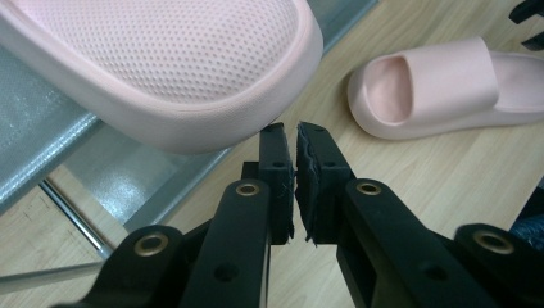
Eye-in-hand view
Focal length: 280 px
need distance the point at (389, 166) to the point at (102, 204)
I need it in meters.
roughly 0.32 m
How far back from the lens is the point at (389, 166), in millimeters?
The camera is 318 mm from the point at (389, 166).
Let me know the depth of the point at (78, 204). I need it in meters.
Its depth is about 0.29 m.
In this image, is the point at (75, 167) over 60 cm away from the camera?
no
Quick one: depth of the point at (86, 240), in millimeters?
About 284 mm from the camera.
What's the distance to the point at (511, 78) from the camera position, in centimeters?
Close to 32 cm.
